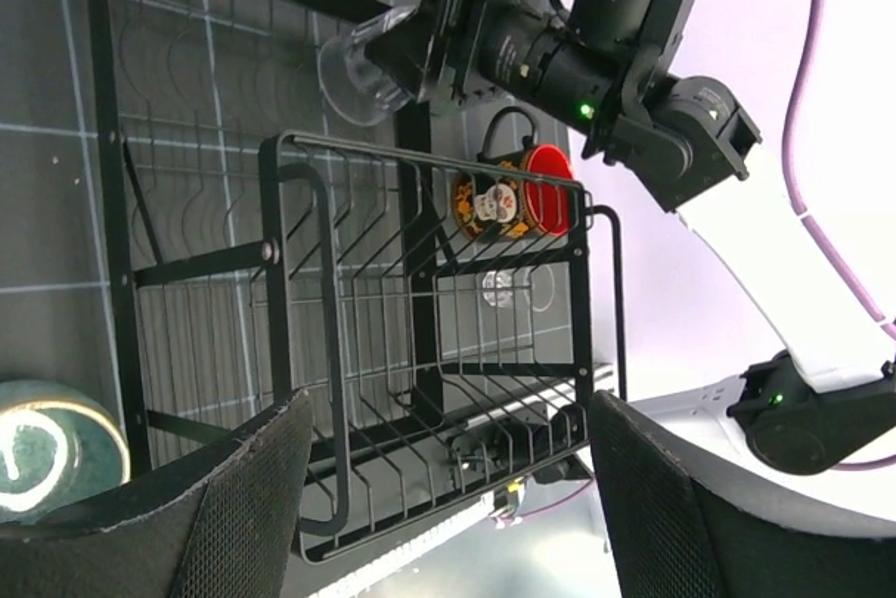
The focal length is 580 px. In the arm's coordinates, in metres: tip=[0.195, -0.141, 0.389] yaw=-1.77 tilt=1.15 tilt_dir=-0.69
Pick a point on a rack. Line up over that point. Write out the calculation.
Rack: pixel (285, 259)
Where the gripper would land: (61, 376)
Error right in the image ≈ 0.028 m
Error up in the image ≈ 0.057 m
Image right, in the arm's axes = (cos(yaw), sin(yaw)) = (cos(-1.77), sin(-1.77)) = (-0.198, -0.980)
Image up, in the arm's axes = (-sin(yaw), cos(yaw)) = (0.980, -0.198)
Move = error right × image right + error up × image up = 0.028 × (-0.198, -0.980) + 0.057 × (0.980, -0.198) = (0.050, -0.039) m
New position = tip + move = (0.195, -0.141) + (0.050, -0.039) = (0.245, -0.180) m
Length of the move = √(0.050² + (-0.039)²) = 0.063 m
Lined up before moving (within 0.02 m)? 0.063 ≥ 0.02, so no
